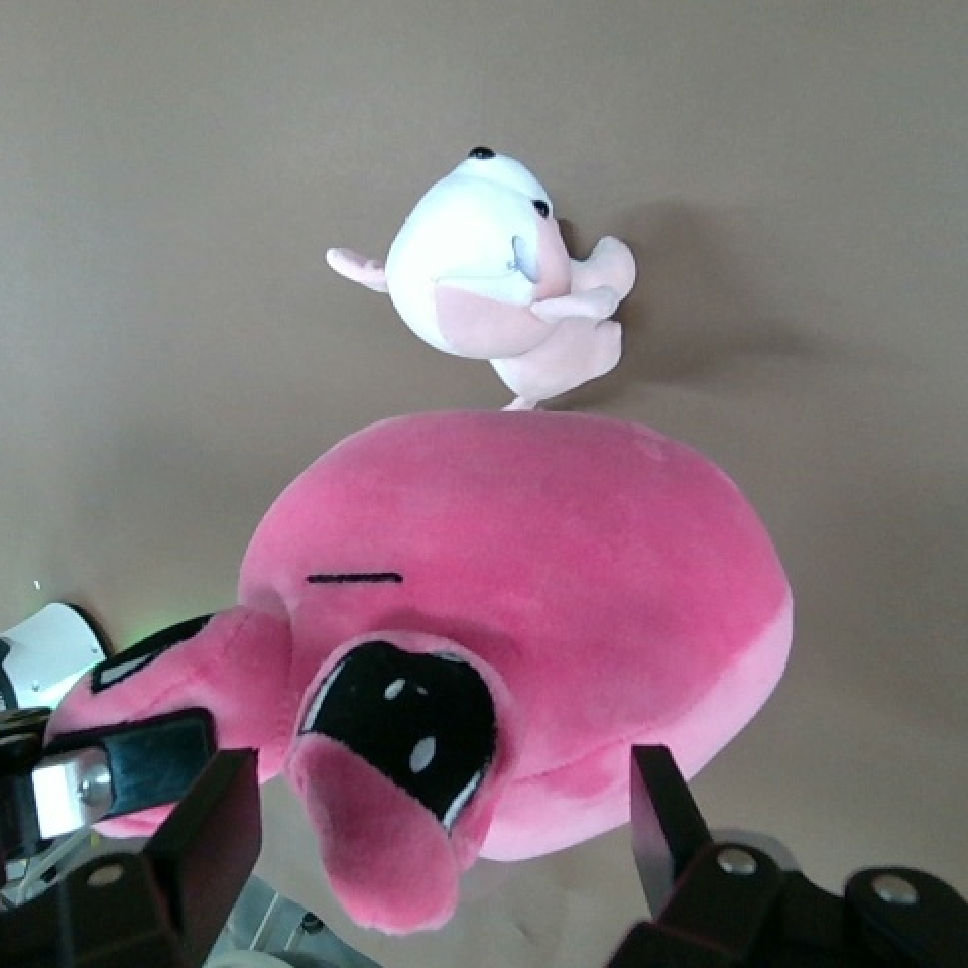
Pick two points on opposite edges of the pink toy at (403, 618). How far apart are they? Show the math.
Real size ≈ 12.3 cm
Edge pixels: (285, 493), (603, 830)
Apparent size = √((603 − 285)² + (830 − 493)²) = 463 px
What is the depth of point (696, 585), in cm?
19.6
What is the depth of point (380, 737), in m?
0.16
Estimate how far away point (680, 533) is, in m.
0.20
